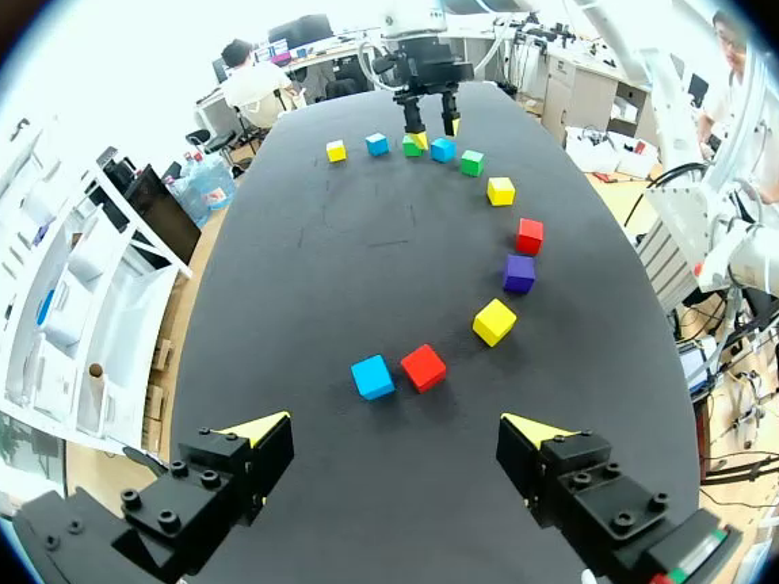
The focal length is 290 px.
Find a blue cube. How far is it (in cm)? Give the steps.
Pixel: (370, 374)
Endpoints: (365, 359), (379, 396)
Size in the image = sqrt((379 - 365)**2 + (396 - 359)**2) = 40 px
Actual size ~ 3.6 cm
Depth = focal length * actual size / size in the image = 290 * 3.6 / 40 = 26.1 cm
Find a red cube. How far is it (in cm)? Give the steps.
Pixel: (424, 367)
Endpoints: (413, 351), (435, 384)
Size in the image = sqrt((435 - 413)**2 + (384 - 351)**2) = 40 px
Actual size ~ 3.6 cm
Depth = focal length * actual size / size in the image = 290 * 3.6 / 40 = 26.1 cm
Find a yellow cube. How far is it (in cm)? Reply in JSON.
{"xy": [493, 321], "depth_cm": 26.1}
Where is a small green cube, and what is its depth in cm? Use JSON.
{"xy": [472, 159], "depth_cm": 38.7}
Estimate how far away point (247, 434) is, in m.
0.082
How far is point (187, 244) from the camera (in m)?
1.541
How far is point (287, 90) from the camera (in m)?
1.501
